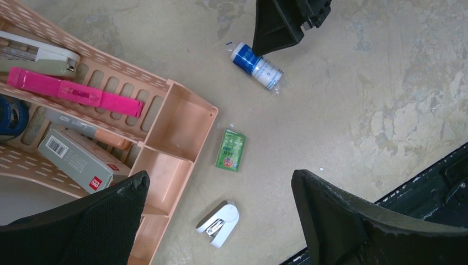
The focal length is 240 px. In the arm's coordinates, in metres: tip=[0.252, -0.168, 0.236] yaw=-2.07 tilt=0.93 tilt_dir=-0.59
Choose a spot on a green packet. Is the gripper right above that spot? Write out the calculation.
Green packet: pixel (228, 161)
Going straight down, the gripper lands at: (214, 164)
Offset right in the image ~ 0.020 m
Offset up in the image ~ 0.004 m
Image right, in the arm's axes = (cos(yaw), sin(yaw)) = (cos(-2.07), sin(-2.07)) = (-0.479, -0.878)
Image up, in the arm's axes = (-sin(yaw), cos(yaw)) = (0.878, -0.479)
Move = offset right * image right + offset up * image up = 0.020 * (-0.479, -0.878) + 0.004 * (0.878, -0.479) = (-0.006, -0.019) m
Target = tip + move = (0.252, -0.168) + (-0.006, -0.019) = (0.246, -0.187) m
Length of the move = sqrt((-0.006)**2 + (-0.019)**2) = 0.01992 m
Lined up (within 0.02 m)? 0.01992 < 0.02, so yes
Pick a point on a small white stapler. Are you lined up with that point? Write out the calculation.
Small white stapler: pixel (218, 223)
Going straight down, the gripper lands at: (214, 164)
Offset right in the image ~ 0.006 m
Offset up in the image ~ -0.086 m
Image right, in the arm's axes = (cos(yaw), sin(yaw)) = (cos(-2.07), sin(-2.07)) = (-0.479, -0.878)
Image up, in the arm's axes = (-sin(yaw), cos(yaw)) = (0.878, -0.479)
Move = offset right * image right + offset up * image up = 0.006 * (-0.479, -0.878) + (-0.086) * (0.878, -0.479) = (-0.078, 0.036) m
Target = tip + move = (0.252, -0.168) + (-0.078, 0.036) = (0.174, -0.132) m
Length of the move = sqrt((-0.078)**2 + 0.036**2) = 0.086 m
Lined up (within 0.02 m)? 0.086 >= 0.02, so no
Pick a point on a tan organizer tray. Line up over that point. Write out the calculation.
Tan organizer tray: pixel (182, 133)
Going straight down, the gripper lands at: (214, 164)
Offset right in the image ~ -0.049 m
Offset up in the image ~ 0.045 m
Image right, in the arm's axes = (cos(yaw), sin(yaw)) = (cos(-2.07), sin(-2.07)) = (-0.479, -0.878)
Image up, in the arm's axes = (-sin(yaw), cos(yaw)) = (0.878, -0.479)
Move = offset right * image right + offset up * image up = -0.049 * (-0.479, -0.878) + 0.045 * (0.878, -0.479) = (0.063, 0.021) m
Target = tip + move = (0.252, -0.168) + (0.063, 0.021) = (0.315, -0.147) m
Length of the move = sqrt(0.063**2 + 0.021**2) = 0.066 m
Already lined up (within 0.02 m)? 0.066 >= 0.02, so no
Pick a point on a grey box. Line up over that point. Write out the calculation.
Grey box: pixel (96, 170)
Going straight down, the gripper lands at: (214, 164)
Offset right in the image ~ -0.137 m
Offset up in the image ~ -0.006 m
Image right, in the arm's axes = (cos(yaw), sin(yaw)) = (cos(-2.07), sin(-2.07)) = (-0.479, -0.878)
Image up, in the arm's axes = (-sin(yaw), cos(yaw)) = (0.878, -0.479)
Move = offset right * image right + offset up * image up = -0.137 * (-0.479, -0.878) + (-0.006) * (0.878, -0.479) = (0.060, 0.123) m
Target = tip + move = (0.252, -0.168) + (0.060, 0.123) = (0.312, -0.045) m
Length of the move = sqrt(0.060**2 + 0.123**2) = 0.137 m
Already lined up (within 0.02 m)? 0.137 >= 0.02, so no
